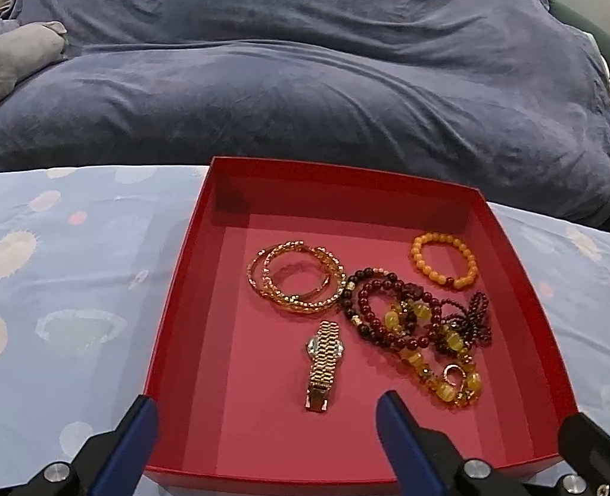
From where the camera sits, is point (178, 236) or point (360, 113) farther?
point (360, 113)

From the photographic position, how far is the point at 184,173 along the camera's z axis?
0.36 metres

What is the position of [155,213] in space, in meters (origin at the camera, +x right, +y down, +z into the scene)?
(-0.133, -0.034, 0.309)

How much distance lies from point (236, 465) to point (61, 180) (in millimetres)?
356

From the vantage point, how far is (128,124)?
0.70m

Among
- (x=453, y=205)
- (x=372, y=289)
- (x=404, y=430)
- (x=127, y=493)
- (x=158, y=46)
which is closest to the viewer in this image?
(x=127, y=493)

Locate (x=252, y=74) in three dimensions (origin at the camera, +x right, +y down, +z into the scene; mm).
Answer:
(-106, -393, 755)

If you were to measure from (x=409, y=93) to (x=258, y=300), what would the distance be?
0.72m

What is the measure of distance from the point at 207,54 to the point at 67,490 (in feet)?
3.27

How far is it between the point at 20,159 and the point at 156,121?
376 mm

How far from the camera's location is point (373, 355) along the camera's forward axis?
0.23 metres

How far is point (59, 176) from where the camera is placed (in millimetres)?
348

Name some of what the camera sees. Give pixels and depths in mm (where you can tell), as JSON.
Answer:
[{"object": "shallow red tray", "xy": [188, 292], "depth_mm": 220}, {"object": "grey plush toy", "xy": [2, 64], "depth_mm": 644}, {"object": "orange bead bracelet", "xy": [443, 259]}, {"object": "dark blue cover", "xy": [265, 60], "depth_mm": 811}, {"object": "gold watch", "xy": [323, 364], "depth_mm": 210}]

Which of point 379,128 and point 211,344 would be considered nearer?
point 211,344

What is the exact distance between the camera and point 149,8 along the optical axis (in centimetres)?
94.7

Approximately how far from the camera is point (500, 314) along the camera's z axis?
0.26 meters

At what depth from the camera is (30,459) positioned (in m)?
0.14

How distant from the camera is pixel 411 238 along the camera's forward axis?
1.059 ft
